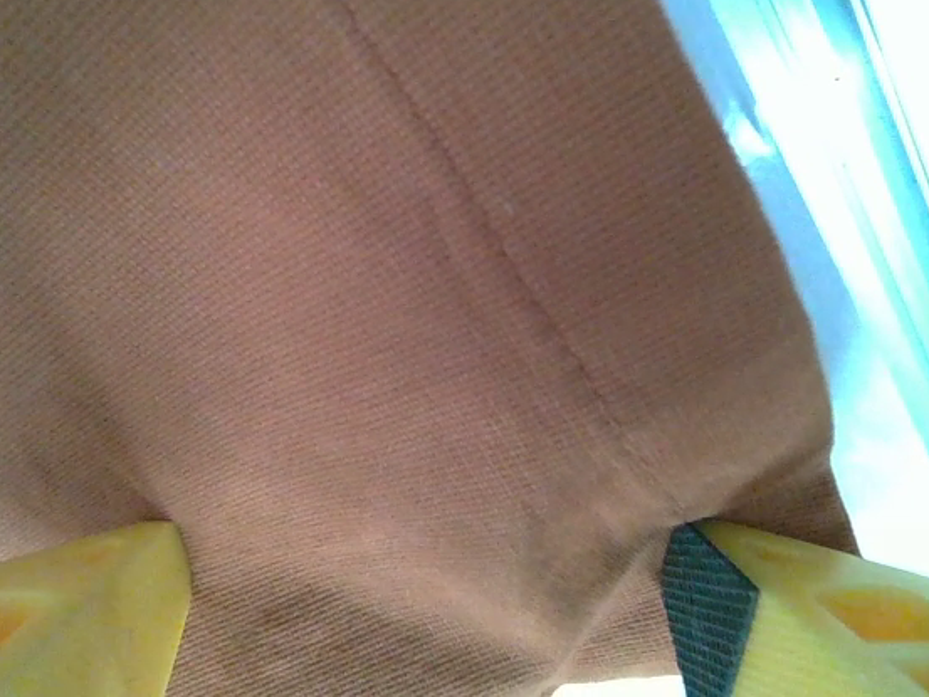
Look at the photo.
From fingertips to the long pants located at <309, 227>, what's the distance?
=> 2.0 inches
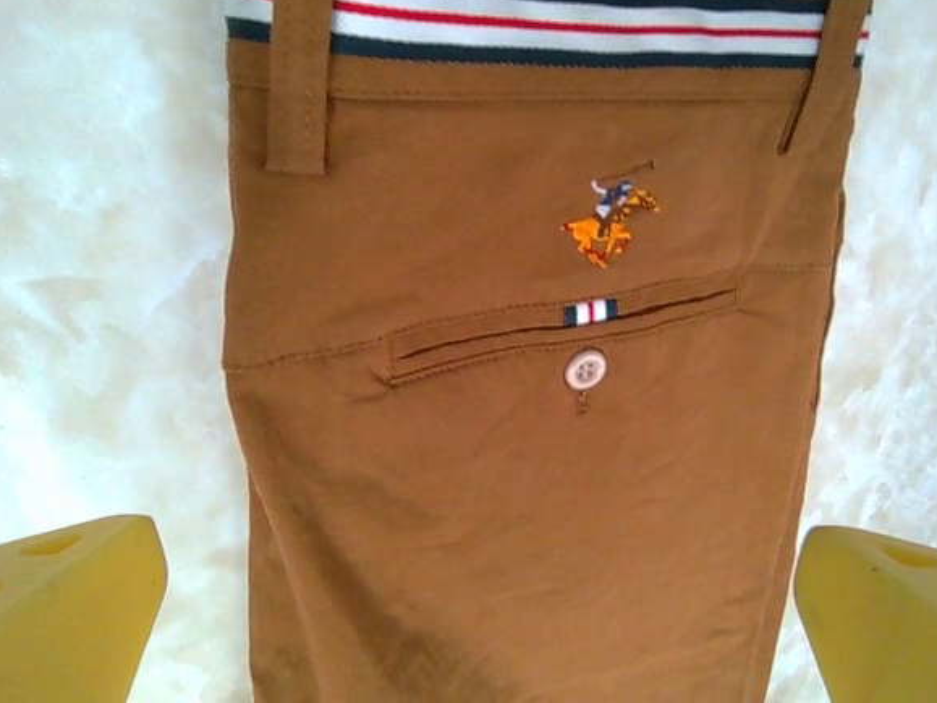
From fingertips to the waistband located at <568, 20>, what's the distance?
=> 5.2 inches
